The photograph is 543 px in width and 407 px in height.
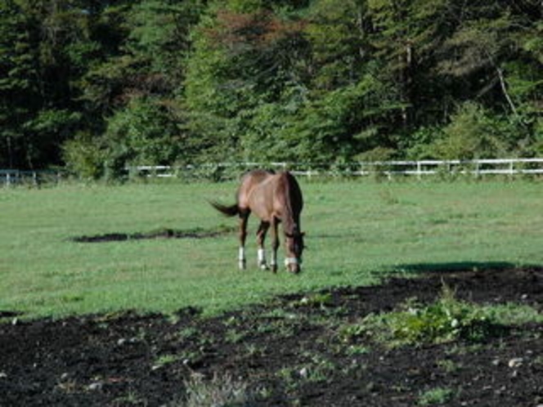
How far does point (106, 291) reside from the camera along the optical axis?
29.2 m

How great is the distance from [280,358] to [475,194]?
5184cm

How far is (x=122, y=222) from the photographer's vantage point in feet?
189

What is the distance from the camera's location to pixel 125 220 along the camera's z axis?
5925 centimetres

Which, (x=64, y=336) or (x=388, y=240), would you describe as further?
(x=388, y=240)

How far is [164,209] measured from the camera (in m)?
66.7

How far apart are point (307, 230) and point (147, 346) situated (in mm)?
30130

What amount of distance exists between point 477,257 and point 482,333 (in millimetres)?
17073

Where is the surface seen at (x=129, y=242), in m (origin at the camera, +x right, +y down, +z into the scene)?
(-3.51, 0.96, 45.50)

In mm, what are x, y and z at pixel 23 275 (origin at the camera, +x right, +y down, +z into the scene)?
(-4651, 1356, 34500)

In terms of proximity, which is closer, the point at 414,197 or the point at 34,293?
the point at 34,293

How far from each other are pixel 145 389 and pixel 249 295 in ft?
32.4

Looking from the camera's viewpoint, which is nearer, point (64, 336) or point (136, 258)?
point (64, 336)

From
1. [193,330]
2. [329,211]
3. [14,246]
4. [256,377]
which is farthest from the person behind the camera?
[329,211]

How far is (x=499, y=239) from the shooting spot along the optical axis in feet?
137

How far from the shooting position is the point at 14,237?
50156mm

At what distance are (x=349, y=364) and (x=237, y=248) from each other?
24253 mm

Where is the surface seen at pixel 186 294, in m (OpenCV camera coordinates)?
(-1.25, 1.34, 27.09)

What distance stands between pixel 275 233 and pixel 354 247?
897cm

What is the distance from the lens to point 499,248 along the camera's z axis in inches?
1515

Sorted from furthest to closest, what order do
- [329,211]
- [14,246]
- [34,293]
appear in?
1. [329,211]
2. [14,246]
3. [34,293]

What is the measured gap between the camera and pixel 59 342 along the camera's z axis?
67.9 ft

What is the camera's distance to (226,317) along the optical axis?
74.1 feet
